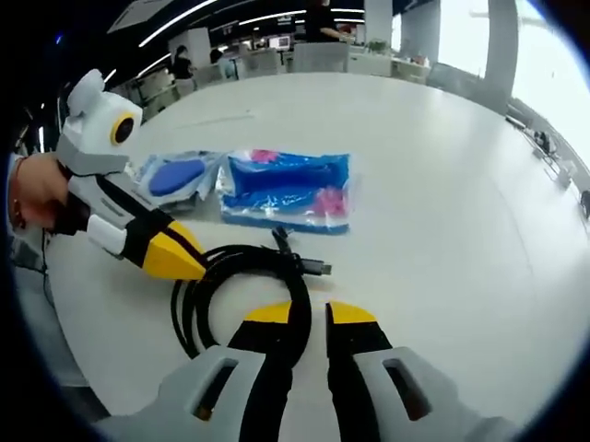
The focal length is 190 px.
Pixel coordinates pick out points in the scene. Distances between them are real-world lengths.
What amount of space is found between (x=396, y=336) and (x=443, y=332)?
4.2 cm

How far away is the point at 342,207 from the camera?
0.170m

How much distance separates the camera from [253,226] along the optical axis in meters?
0.179

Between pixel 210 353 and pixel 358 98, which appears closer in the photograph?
pixel 210 353

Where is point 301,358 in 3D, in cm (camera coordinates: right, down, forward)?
(-0.3, 9.6, 10.4)

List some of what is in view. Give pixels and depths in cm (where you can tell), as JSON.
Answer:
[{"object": "Deeyeo wipes pack", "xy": [175, 175], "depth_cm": 22.7}, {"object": "white table", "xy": [442, 184], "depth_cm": 20.0}, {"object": "blue plastic-wrapped pack", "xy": [286, 189], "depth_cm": 18.9}, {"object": "coiled black cable", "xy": [241, 260]}]

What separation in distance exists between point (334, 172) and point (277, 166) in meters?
0.055

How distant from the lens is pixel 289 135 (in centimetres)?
29.0

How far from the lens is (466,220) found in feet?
0.533

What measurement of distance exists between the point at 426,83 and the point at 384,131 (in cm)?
271.8

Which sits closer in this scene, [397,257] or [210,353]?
[210,353]

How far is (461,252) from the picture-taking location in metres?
0.140

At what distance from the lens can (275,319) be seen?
3.26 inches

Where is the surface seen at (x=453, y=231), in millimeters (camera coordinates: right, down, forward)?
(149, 17, 156)

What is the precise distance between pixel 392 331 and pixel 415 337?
0.020m

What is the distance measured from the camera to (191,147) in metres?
0.312

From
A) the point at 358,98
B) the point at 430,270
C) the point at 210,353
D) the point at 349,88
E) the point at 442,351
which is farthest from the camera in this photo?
the point at 349,88

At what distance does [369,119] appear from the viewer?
1.059 feet
